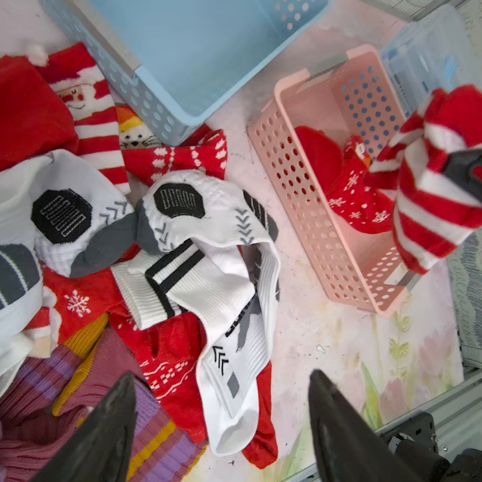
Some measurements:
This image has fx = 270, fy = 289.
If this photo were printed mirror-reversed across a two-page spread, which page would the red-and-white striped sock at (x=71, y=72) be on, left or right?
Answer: right
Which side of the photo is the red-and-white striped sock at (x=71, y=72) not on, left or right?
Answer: right
